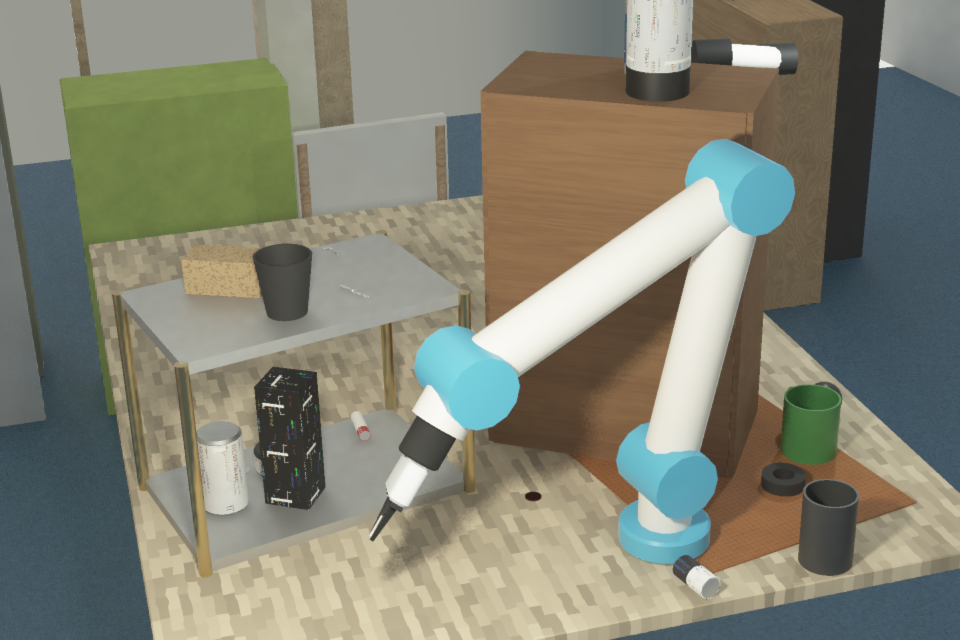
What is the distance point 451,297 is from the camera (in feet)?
7.039

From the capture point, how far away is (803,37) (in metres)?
4.605

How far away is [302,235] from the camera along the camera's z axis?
10.486ft

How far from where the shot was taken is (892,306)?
16.361 feet

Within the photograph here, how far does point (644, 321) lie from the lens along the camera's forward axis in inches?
87.98

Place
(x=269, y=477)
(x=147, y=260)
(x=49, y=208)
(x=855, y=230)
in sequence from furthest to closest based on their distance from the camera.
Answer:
1. (x=49, y=208)
2. (x=855, y=230)
3. (x=147, y=260)
4. (x=269, y=477)

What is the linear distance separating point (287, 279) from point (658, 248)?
493mm

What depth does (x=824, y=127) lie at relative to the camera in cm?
475.4

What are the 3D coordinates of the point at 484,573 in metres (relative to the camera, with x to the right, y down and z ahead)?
(0.006, 0.343, 2.098)

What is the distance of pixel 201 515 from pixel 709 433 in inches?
29.36

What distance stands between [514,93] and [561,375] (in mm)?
436

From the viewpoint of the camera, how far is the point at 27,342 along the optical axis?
4313 mm

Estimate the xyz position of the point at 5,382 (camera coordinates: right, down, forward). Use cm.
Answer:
(-133.0, 17.5, 434.3)

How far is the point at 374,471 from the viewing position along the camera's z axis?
231.1 centimetres

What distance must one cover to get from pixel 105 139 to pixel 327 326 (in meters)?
2.245

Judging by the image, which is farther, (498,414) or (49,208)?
(49,208)

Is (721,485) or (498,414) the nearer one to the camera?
(498,414)
